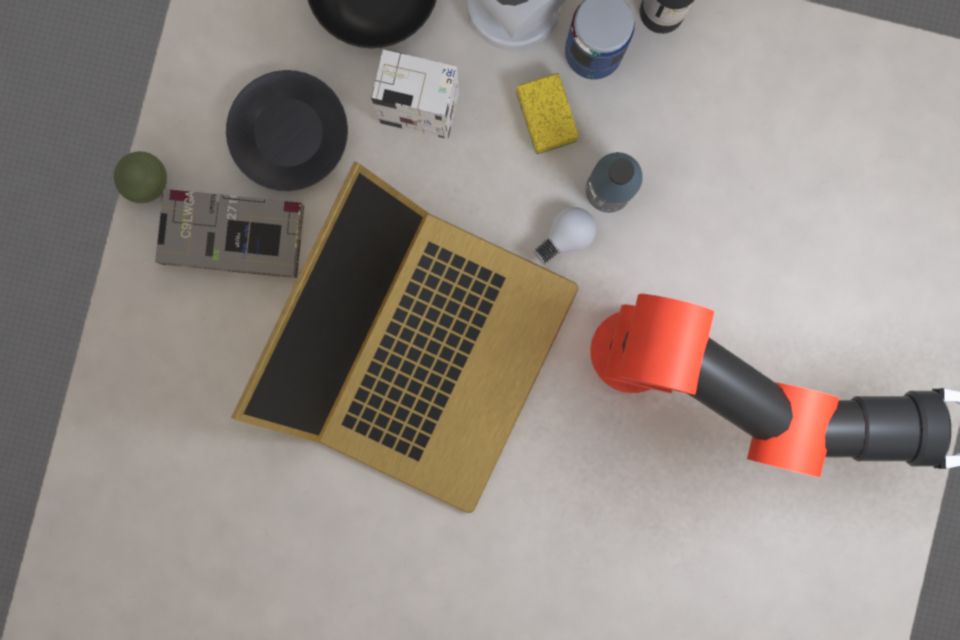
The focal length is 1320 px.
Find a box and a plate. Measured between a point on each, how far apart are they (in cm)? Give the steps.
Box: pixel (230, 233), depth ≈ 169.2 cm
Plate: pixel (286, 130), depth ≈ 173.0 cm
Gap across the image ≈ 15.2 cm
Depth gap = 173.0 - 169.2 = 3.8 cm
Straight-line distance = sqrt(gap across the image^2 + depth gap^2) = sqrt(15.2^2 + 3.8^2) = 15.7 cm
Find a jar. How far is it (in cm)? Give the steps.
Location: (599, 37)
Edge pixels: (569, 29), (628, 45)
Span in pixels = sqrt((628 - 569)^2 + (45 - 29)^2) = 61 px
Physical span ≈ 7.5 cm
Depth = focal length * physical span / span in pixels = 1320 * 7.5 / 61 = 162.3 cm
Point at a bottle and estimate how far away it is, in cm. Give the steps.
Location: (613, 182)
Edge pixels: (593, 170), (634, 195)
Span in pixels = sqrt((634 - 593)^2 + (195 - 170)^2) = 48 px
Physical span ≈ 5.9 cm
Depth = focal length * physical span / span in pixels = 1320 * 5.9 / 48 = 162.3 cm
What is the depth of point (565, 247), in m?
1.688
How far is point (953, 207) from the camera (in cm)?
173.3
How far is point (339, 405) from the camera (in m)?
1.707
